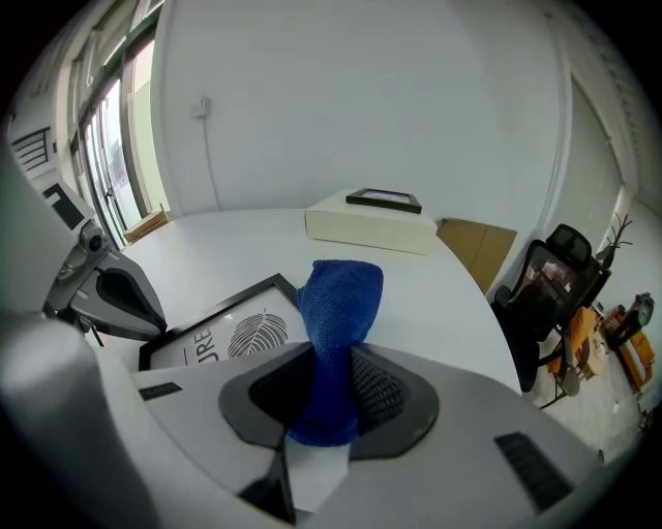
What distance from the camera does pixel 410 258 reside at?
0.824 ft

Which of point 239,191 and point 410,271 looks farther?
point 239,191

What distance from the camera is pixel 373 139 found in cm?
44.5

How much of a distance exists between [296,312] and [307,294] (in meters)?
0.043

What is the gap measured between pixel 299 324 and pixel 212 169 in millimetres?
776

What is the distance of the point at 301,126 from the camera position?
0.433m

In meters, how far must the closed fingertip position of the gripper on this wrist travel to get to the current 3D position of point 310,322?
0.015

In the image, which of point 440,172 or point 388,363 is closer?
point 388,363

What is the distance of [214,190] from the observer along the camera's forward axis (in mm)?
568

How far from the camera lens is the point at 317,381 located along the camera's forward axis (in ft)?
0.293

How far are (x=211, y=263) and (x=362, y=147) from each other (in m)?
0.564

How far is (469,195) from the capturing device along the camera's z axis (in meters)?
0.512

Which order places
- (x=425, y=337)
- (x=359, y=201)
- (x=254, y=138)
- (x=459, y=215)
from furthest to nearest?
(x=459, y=215), (x=254, y=138), (x=359, y=201), (x=425, y=337)

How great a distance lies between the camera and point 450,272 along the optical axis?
0.218m

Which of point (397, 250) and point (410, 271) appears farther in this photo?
point (397, 250)

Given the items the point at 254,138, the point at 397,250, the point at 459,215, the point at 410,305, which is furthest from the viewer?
the point at 459,215

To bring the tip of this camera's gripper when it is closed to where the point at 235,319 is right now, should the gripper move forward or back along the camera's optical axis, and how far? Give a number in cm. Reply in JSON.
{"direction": "forward", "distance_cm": 4.1}

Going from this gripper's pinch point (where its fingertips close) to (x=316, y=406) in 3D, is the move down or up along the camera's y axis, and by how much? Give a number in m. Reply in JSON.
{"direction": "down", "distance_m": 0.042}

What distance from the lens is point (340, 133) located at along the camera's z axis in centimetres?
44.2

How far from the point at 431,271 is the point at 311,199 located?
0.496 m

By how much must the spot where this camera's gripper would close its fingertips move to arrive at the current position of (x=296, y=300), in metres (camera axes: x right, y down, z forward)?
(-0.033, -0.014, 0.062)

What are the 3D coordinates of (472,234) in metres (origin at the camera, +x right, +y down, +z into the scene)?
(0.678, -0.152, 0.602)

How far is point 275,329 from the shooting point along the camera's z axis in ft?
0.463

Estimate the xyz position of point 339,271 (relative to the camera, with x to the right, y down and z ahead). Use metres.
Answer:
(0.006, 0.005, 0.128)

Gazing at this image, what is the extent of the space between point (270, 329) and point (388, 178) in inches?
23.38

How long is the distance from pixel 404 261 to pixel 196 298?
323 millimetres

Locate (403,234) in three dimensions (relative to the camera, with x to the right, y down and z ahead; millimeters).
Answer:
(123, -54, 252)
